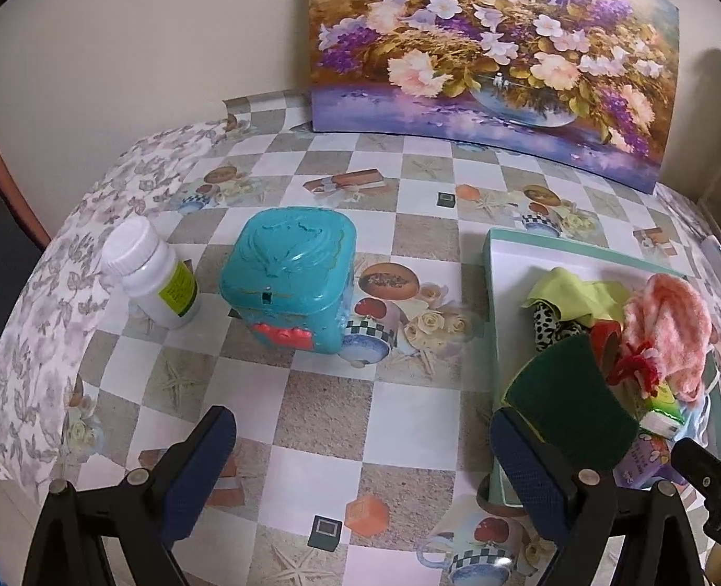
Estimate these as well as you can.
Are the camera and the spot at (x=426, y=397) separated by more than 480 mm? Reply YES or NO. Answer: NO
Can you tell how far the spot at (x=308, y=339) is from the camera? Answer: approx. 214 mm
The spot at (x=590, y=308) — depth? Answer: approx. 201 mm
Distance of the spot at (x=420, y=338) relative to the spot at (x=400, y=441)? Answer: approx. 83 mm
